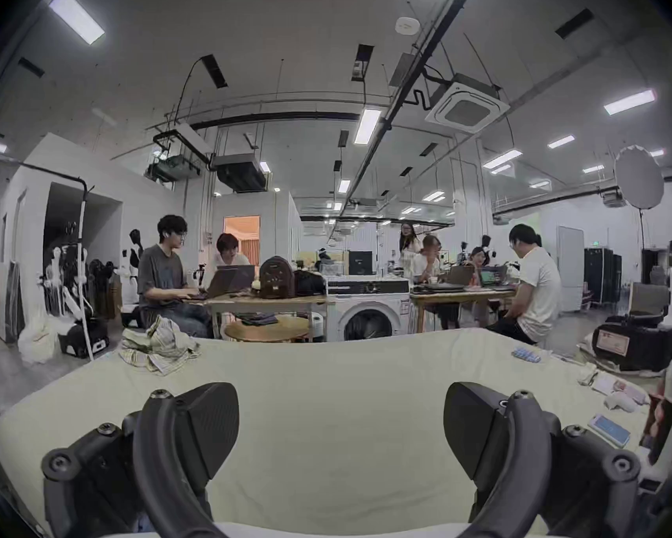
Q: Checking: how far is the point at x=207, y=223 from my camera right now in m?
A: It's 5.6 metres away.
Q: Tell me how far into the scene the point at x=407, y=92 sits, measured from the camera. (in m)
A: Looks like 2.7 metres.
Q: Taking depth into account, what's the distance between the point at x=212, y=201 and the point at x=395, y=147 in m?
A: The distance is about 6.4 metres.
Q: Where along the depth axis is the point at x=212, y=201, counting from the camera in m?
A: Somewhere near 5.8 metres.
